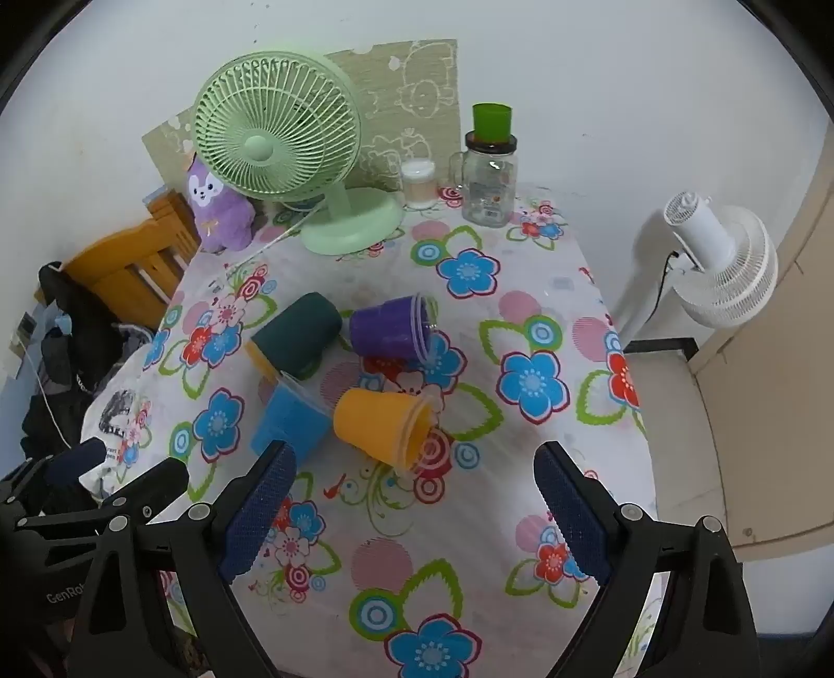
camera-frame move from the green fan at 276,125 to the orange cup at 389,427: 12.0 cm to the right, 29.0 cm down and 1.0 cm forward
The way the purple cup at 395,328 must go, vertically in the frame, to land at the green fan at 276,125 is up.
